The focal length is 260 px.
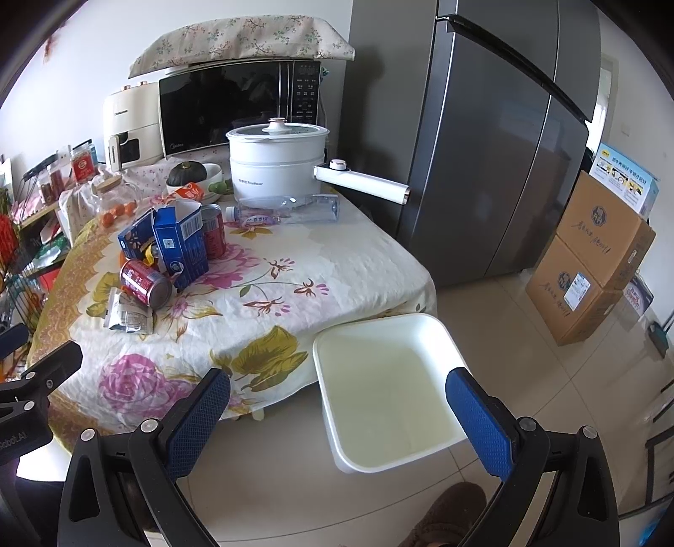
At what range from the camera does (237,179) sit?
49.4 cm

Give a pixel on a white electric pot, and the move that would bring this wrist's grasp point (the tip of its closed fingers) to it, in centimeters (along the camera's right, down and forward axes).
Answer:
(276,168), offset (-12.6, -29.1, 33.5)

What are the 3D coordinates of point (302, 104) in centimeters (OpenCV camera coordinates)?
(-10.0, -52.7, 56.7)

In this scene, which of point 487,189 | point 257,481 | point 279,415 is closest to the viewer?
point 257,481

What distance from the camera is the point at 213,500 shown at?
0.366 m

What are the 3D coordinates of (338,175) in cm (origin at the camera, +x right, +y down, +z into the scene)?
(-0.1, -24.6, 49.1)

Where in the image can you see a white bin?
[388,387]

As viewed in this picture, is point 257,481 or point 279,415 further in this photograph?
point 279,415

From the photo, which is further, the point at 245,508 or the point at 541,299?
the point at 541,299

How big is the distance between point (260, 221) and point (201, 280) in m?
0.168

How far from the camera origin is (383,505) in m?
0.402

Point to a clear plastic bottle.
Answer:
[291,211]

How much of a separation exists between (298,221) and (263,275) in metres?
0.175

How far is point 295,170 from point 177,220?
0.285 metres

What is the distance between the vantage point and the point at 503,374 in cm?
63.9

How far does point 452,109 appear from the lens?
394mm

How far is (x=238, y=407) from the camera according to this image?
37.9cm

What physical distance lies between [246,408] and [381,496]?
33.4cm

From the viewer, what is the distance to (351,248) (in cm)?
46.5

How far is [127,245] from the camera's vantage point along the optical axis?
1.039 feet
